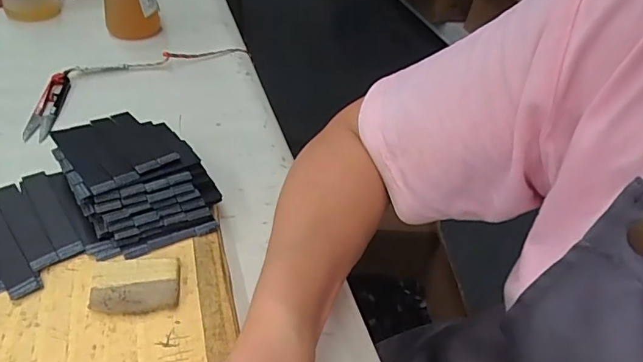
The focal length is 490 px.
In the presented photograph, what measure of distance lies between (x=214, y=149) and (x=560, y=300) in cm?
30.1

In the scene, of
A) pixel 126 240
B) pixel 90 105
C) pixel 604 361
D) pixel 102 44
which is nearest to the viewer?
pixel 604 361

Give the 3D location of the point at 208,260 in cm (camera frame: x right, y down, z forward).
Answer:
(-7.9, 5.5, 33.5)

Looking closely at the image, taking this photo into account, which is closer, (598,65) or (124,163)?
(598,65)

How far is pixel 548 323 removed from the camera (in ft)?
0.81

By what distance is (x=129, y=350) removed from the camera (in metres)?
0.28

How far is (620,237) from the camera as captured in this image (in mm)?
217

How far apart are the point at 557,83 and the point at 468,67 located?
6.6 centimetres

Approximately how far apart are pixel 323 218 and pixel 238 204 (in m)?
0.11

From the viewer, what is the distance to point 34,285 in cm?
30.0

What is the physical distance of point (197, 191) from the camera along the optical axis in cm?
36.0

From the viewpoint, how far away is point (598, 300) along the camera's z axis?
0.742 feet

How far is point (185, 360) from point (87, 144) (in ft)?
0.64

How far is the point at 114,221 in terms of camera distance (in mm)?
329

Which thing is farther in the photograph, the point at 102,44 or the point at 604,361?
the point at 102,44

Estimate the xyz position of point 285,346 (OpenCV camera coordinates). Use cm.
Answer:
(-1.7, 7.4, 22.0)

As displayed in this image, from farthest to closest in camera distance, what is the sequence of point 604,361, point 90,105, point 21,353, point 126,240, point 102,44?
point 102,44 > point 90,105 > point 126,240 > point 21,353 > point 604,361

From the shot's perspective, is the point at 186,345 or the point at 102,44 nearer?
the point at 186,345

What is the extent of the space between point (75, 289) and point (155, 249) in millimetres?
56

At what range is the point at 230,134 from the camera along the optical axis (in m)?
0.46

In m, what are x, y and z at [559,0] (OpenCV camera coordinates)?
(0.115, -0.088, 0.246)

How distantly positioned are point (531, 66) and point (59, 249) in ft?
1.01

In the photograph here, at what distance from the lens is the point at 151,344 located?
28.3cm
